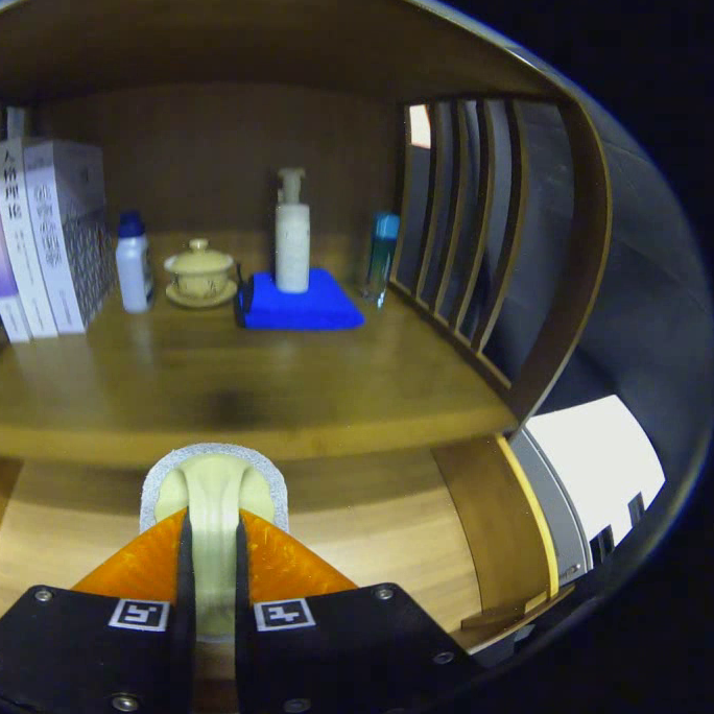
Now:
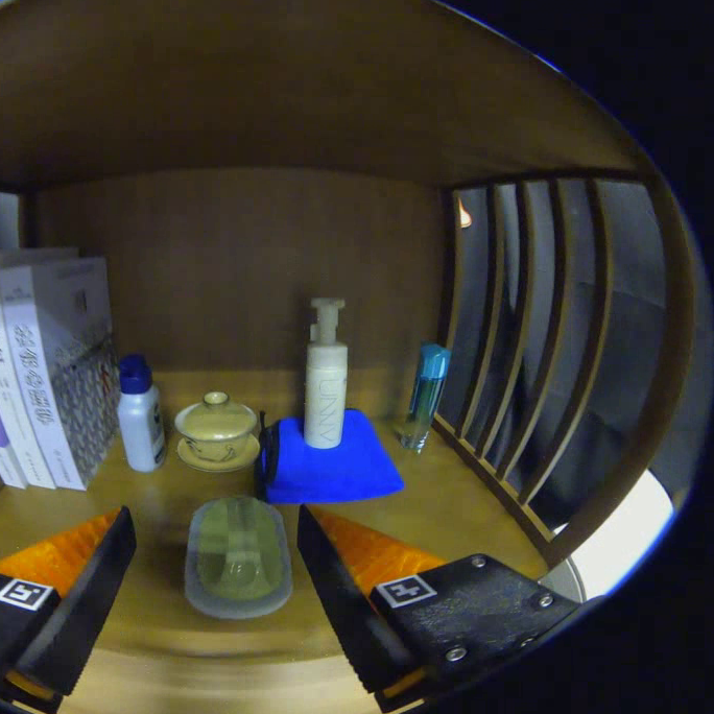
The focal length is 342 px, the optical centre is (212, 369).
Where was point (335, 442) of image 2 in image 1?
[303, 288]
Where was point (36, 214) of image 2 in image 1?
[39, 121]
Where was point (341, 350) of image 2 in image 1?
[304, 209]
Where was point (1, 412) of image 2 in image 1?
[14, 263]
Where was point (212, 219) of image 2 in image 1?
[193, 116]
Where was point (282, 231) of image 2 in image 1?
[252, 125]
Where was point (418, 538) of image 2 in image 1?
[384, 367]
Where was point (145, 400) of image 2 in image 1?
[139, 243]
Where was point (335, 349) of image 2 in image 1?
[299, 207]
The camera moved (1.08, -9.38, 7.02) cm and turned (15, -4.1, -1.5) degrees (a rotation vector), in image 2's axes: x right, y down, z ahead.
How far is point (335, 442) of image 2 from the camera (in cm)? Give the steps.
Match in image 1: (303, 288)
Lens distortion: too large to triangulate
Estimated depth ≈ 35.3 cm
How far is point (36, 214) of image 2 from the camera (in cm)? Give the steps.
Match in image 1: (39, 121)
Lens distortion: too large to triangulate
Estimated depth ≈ 35.2 cm
